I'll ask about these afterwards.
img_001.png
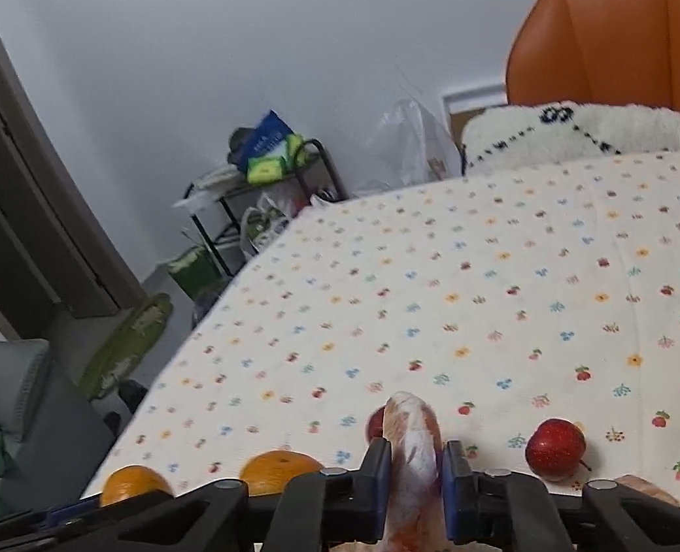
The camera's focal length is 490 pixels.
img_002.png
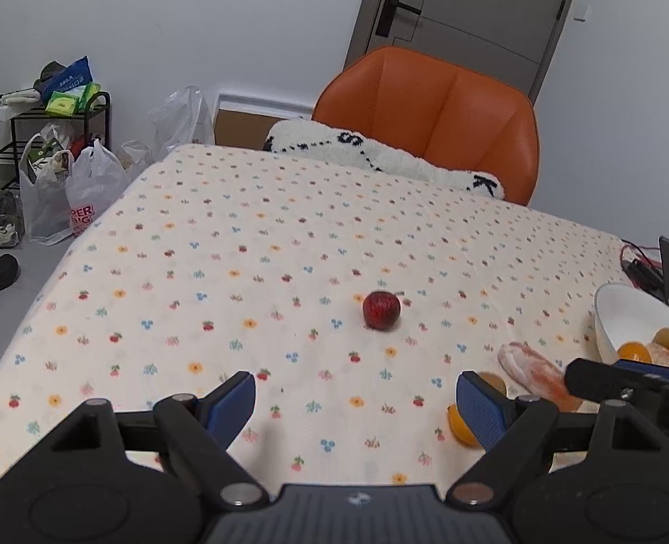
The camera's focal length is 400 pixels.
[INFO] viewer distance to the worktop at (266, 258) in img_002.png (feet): 1
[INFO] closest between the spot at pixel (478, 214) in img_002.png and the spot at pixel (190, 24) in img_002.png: spot at pixel (478, 214) in img_002.png
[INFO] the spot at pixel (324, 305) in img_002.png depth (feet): 1
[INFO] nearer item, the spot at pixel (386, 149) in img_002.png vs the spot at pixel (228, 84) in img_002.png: spot at pixel (386, 149) in img_002.png
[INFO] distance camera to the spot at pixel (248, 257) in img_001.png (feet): 6
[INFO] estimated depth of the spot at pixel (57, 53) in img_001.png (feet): 7
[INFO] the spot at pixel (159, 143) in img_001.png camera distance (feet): 7
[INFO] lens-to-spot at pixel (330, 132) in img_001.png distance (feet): 6
